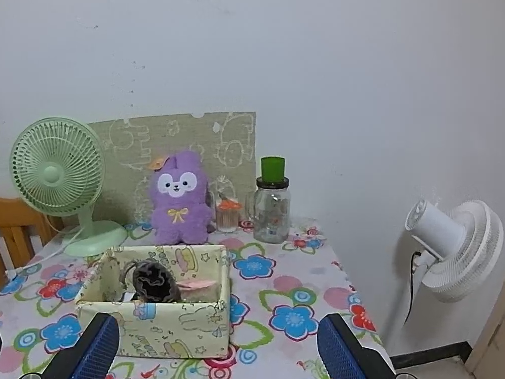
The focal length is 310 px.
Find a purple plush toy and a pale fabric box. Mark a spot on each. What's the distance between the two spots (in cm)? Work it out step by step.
Purple plush toy: pixel (182, 214), depth ≈ 68.3 cm
Pale fabric box: pixel (193, 328), depth ≈ 36.6 cm
Offset across the image ≈ 16.6 cm
Depth offset = 68.3 − 36.6 = 31.7 cm
Distance = √(offset across the image² + depth offset²) = √(16.6² + 31.7²) = 35.8 cm
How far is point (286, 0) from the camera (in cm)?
57.7
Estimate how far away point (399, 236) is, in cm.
82.9
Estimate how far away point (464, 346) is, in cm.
105.8
